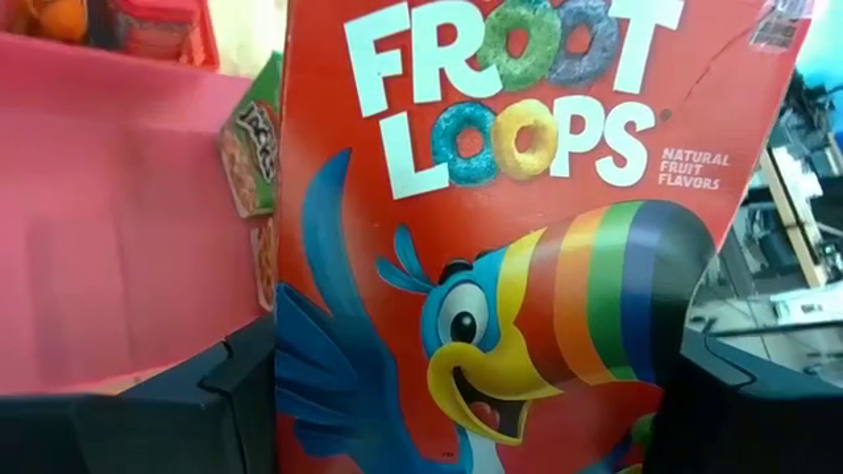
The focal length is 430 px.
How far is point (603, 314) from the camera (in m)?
0.061
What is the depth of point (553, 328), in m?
0.062
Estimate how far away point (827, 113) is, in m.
2.565
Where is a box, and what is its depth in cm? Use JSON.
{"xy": [522, 136], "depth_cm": 6.0}
